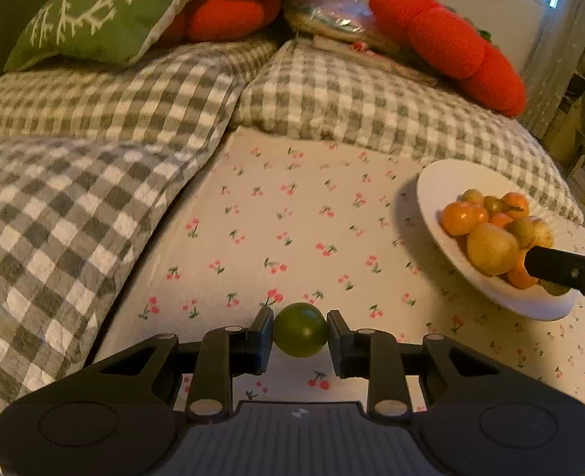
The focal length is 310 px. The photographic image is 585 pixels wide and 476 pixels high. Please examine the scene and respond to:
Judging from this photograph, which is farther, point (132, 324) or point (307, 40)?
point (307, 40)

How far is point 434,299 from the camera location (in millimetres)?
239

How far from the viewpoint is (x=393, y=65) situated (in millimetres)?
446

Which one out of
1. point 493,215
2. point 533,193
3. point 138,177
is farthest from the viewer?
point 533,193

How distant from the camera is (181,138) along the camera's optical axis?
27.6cm

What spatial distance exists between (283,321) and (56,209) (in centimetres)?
17.0

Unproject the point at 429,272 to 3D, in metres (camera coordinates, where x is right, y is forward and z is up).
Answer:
(0.121, 0.258, -0.030)

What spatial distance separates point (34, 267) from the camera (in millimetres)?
143

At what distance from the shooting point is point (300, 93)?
0.338m

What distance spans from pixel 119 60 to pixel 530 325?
51.5 centimetres

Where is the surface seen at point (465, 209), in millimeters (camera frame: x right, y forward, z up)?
(150, 243, 26)

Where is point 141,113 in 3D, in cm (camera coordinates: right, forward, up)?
(-15.5, 27.8, 12.9)

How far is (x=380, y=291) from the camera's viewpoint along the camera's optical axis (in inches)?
9.37

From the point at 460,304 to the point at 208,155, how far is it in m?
0.259

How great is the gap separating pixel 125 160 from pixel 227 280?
12.6cm

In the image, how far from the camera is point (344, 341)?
0.106m

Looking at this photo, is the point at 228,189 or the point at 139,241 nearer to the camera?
the point at 139,241

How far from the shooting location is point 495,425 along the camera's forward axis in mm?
45

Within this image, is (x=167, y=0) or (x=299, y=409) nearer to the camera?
(x=299, y=409)

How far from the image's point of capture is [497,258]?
22.0 cm

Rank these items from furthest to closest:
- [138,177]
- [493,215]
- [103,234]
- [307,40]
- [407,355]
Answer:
[307,40]
[493,215]
[138,177]
[103,234]
[407,355]

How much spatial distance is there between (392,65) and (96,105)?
44.2cm

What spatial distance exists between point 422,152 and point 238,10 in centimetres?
35.5
